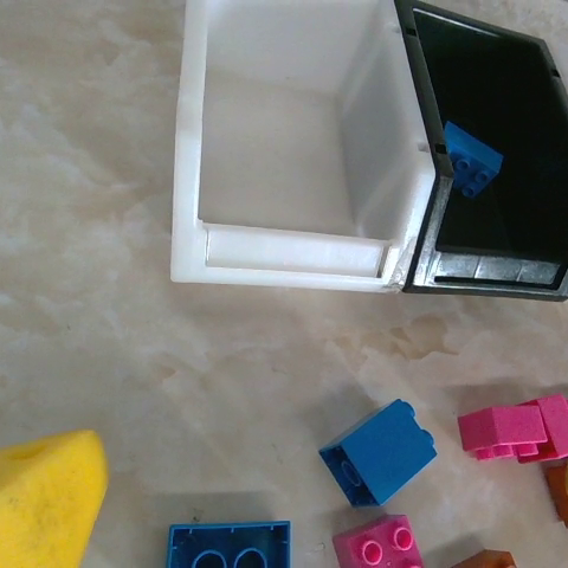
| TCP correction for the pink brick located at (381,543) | right by 0.020 m and down by 0.119 m |
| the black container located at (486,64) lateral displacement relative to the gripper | right by 0.106 m |
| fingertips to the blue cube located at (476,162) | 0.272 m |
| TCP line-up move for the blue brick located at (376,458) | right by 0.018 m and down by 0.087 m |
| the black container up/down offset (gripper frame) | up by 0.070 m |
